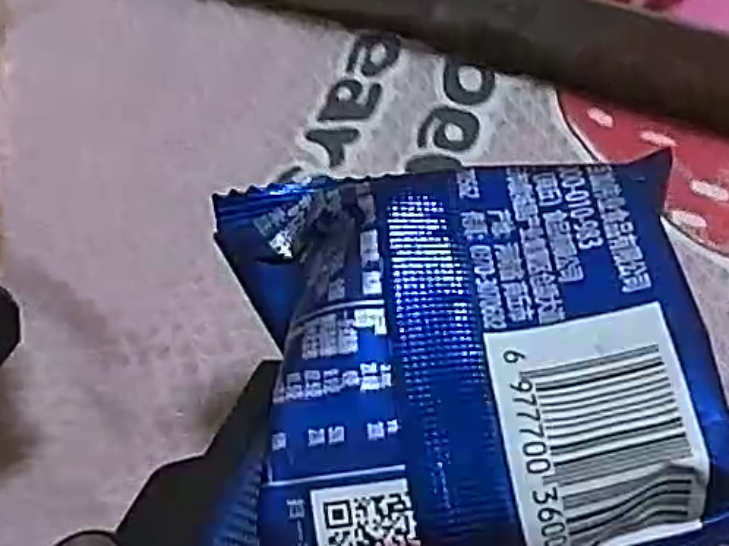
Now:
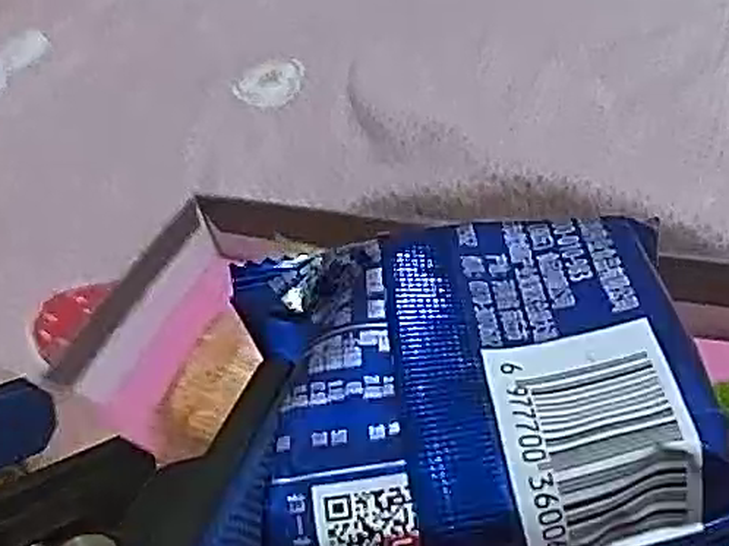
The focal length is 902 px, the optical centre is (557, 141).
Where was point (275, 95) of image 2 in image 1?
out of view
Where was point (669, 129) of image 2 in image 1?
out of view
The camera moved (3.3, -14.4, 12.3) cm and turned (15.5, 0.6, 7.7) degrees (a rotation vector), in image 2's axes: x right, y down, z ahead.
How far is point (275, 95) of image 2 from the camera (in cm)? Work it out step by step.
In image 1: out of view, so can't triangulate
Depth ≈ 40.9 cm
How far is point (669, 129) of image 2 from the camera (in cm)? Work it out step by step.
In image 1: out of view, so can't triangulate
Depth ≈ 35.4 cm
